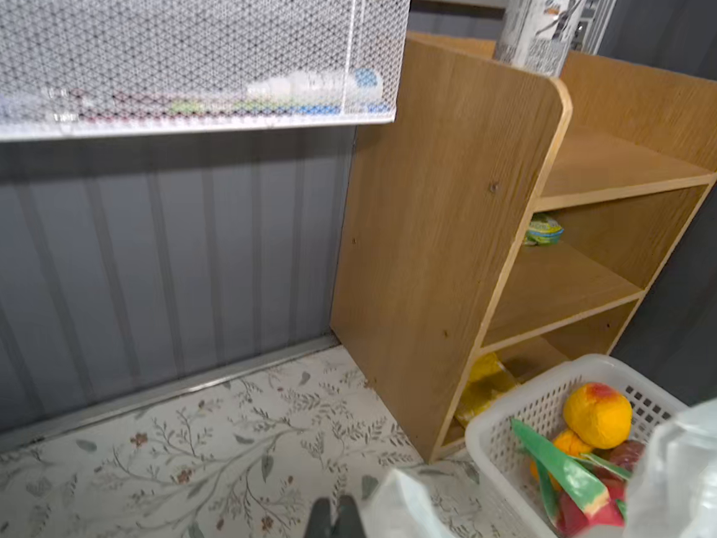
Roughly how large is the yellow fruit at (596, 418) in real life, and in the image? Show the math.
Physical span ≈ 6.3 cm
Opposite edges: (578, 436), (621, 394)
Span in the image = √((621 - 578)² + (436 - 394)²) = 60 px
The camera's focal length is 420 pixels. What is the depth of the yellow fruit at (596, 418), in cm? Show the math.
Depth = focal length × physical span / span in the image = 420 × 6.3 / 60 = 44.1 cm
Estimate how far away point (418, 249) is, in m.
0.457
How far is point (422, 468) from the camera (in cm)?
50.2
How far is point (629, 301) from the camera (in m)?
0.540
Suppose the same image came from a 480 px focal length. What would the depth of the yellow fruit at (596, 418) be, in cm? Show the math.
Depth = focal length × physical span / span in the image = 480 × 6.3 / 60 = 50.4 cm
